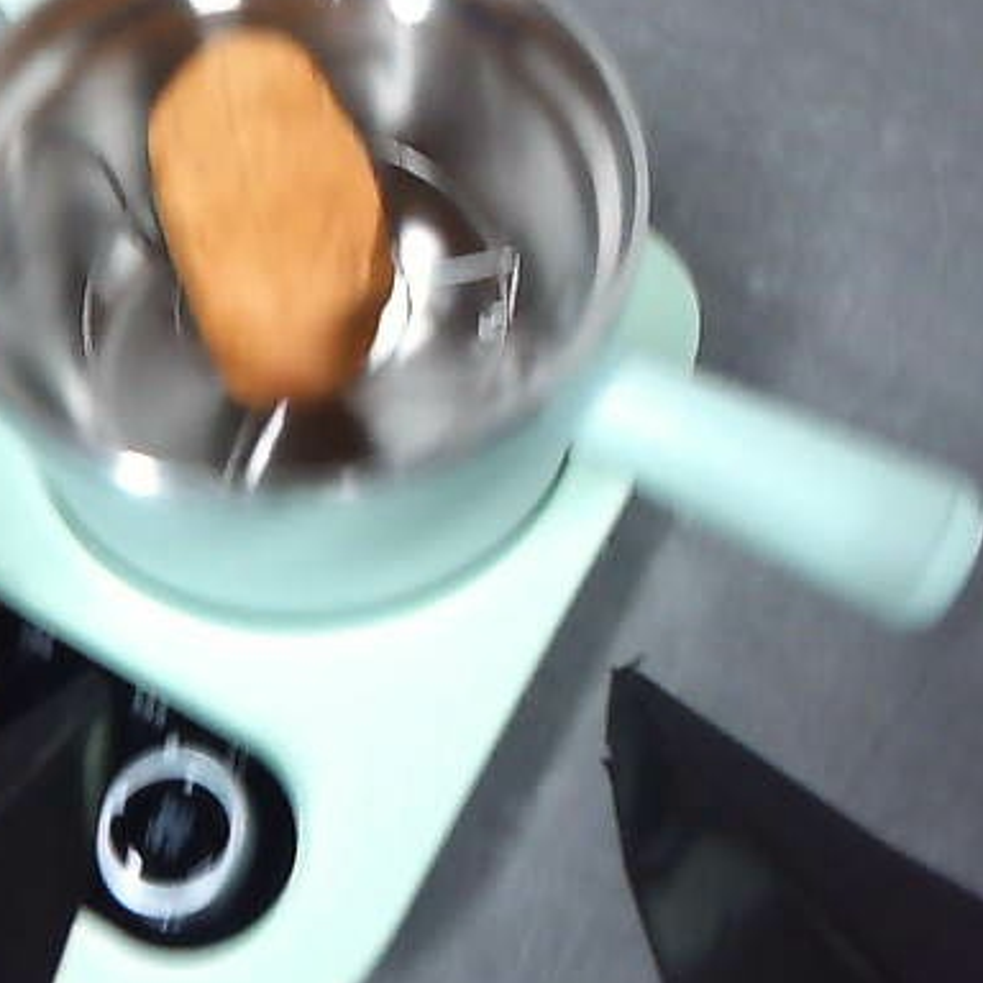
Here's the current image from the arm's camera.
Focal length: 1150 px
(1) How far sideways must you move the gripper to be aligned with the steamer at x=334, y=520? (Unit: mm)
Solution: Just about 4 mm to the left.
(2) Next target the orange-brown potato at x=262, y=208: what gripper-frame move gets the fingertips there? (Unit: mm)
Solution: 20 mm to the left, 28 mm up and 144 mm forward from the fingertips.
(3) From the fingertips, how far forward (along the gripper axis) is the steamer at x=334, y=520? (Unit: mm)
Solution: 101 mm forward.
